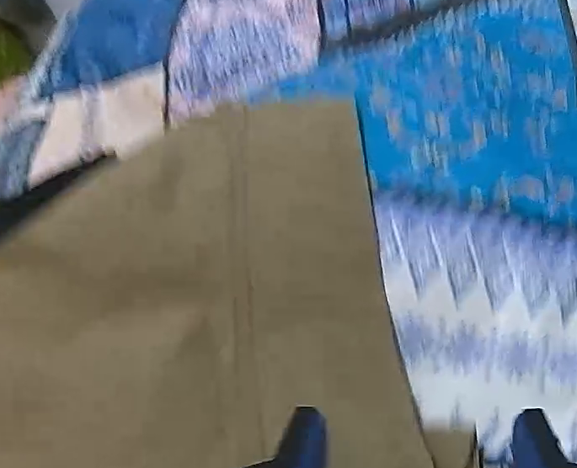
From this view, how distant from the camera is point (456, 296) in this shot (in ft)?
0.723

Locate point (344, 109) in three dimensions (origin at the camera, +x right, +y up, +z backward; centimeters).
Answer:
(2.8, 6.8, -27.5)

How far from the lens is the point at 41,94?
60.3 centimetres

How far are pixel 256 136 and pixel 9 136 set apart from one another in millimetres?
465

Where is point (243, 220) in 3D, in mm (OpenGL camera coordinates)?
(-22, 7, -248)

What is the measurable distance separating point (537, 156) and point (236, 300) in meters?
0.176

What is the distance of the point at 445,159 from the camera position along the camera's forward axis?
254 millimetres

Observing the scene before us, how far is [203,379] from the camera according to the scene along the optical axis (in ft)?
0.647

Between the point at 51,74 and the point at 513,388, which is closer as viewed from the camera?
the point at 513,388

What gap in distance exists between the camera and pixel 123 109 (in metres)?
0.549

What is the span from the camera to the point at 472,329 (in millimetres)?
215

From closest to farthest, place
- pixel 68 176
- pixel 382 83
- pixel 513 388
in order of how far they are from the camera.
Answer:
pixel 513 388, pixel 382 83, pixel 68 176

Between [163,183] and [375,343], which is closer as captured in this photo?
[375,343]

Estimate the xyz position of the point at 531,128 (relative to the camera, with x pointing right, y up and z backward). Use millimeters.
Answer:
(140, 66, -282)

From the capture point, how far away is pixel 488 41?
0.365 meters

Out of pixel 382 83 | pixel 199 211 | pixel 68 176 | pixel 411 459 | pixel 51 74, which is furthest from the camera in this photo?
pixel 51 74

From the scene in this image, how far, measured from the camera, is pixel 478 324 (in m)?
0.215

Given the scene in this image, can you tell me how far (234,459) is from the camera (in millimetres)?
173

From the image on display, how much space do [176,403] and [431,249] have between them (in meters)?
0.129

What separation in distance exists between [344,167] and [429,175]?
0.138 ft

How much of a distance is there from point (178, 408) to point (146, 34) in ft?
1.657

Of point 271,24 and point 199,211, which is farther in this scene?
point 271,24

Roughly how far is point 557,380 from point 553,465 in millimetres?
136
